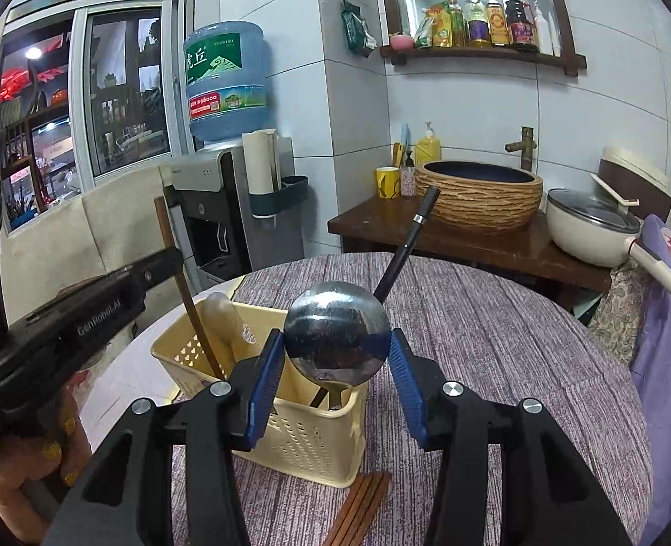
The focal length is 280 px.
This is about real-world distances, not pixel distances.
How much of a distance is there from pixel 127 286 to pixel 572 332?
1.675 feet

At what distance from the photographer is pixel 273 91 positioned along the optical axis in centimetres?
75.8

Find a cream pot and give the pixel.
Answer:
(595, 225)

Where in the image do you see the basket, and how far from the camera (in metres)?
(308, 429), 0.136 metres

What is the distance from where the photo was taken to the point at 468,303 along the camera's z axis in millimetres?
412

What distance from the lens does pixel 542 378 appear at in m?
0.261

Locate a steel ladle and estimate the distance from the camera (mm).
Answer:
[336, 330], 111 mm

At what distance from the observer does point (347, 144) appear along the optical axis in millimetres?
803

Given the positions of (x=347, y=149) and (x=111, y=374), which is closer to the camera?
(x=111, y=374)

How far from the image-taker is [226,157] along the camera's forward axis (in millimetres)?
640

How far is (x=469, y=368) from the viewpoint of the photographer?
30.2 centimetres

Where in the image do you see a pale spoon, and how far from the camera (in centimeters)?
(220,315), 20.4 centimeters

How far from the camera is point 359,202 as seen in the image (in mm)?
933

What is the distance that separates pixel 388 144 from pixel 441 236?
1.859ft

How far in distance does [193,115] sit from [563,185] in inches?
48.99

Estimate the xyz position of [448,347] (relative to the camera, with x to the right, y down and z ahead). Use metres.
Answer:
(0.149, 0.099, 0.340)

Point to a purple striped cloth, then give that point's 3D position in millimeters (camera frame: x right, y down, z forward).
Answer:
(494, 335), at (224, 90, 343)

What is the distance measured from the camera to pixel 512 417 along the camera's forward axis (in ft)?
0.214

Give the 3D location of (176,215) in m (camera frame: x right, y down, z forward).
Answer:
(-0.567, -0.201, 0.866)

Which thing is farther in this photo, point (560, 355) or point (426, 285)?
point (426, 285)

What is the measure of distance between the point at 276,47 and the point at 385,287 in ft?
2.976

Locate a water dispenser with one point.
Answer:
(231,188)

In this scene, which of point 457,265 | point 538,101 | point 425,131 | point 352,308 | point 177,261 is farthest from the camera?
point 425,131
